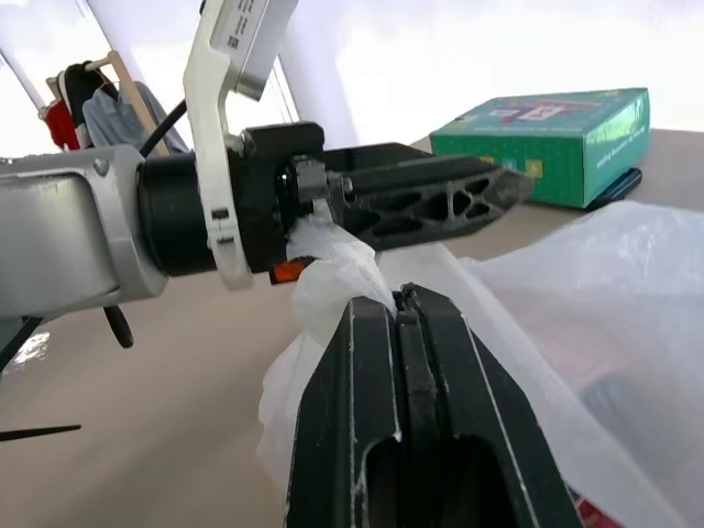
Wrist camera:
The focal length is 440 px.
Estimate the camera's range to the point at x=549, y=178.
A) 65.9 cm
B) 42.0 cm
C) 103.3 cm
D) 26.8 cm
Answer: B) 42.0 cm
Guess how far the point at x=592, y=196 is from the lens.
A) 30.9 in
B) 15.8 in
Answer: B) 15.8 in
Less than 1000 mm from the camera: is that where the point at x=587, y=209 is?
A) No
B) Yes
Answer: B) Yes
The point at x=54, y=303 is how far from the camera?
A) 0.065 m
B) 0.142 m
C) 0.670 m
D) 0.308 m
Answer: B) 0.142 m
